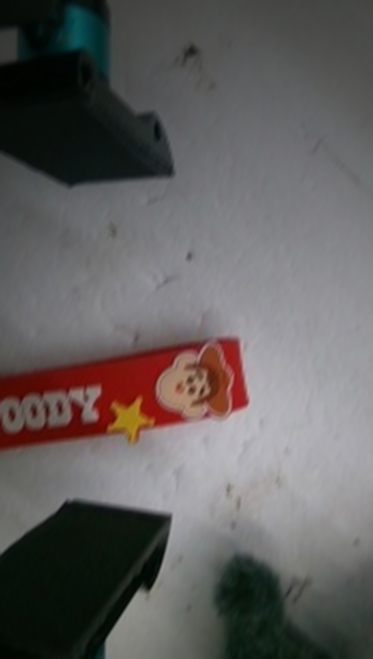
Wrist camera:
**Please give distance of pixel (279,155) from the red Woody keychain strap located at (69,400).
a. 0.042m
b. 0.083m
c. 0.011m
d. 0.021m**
b.

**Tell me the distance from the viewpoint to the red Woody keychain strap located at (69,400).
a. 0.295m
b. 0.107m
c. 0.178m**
b.

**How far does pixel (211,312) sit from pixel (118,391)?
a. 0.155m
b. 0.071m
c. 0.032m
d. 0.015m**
c.

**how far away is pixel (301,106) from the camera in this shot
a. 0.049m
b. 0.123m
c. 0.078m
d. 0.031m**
b.

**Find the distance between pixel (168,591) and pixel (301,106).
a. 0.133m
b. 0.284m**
a.

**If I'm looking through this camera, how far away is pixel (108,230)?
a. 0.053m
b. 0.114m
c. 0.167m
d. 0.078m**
b.

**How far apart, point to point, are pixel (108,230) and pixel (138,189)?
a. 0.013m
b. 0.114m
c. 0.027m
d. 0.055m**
a.

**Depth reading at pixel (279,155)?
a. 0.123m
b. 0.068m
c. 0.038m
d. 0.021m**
a.

